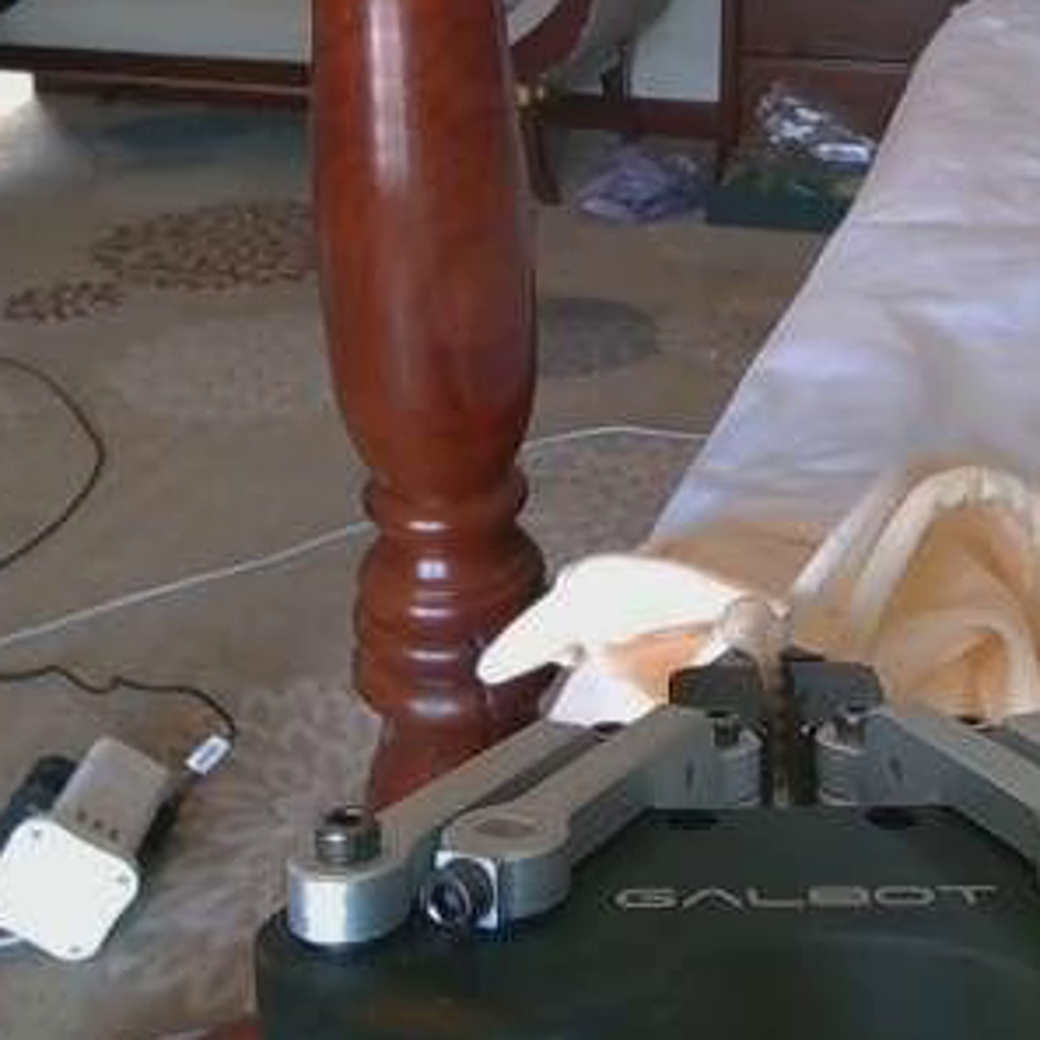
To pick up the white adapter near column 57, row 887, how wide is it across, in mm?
about 92 millimeters
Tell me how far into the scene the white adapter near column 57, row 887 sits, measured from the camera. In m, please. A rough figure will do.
about 1.05 meters
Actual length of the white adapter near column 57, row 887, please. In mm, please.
about 171 millimeters
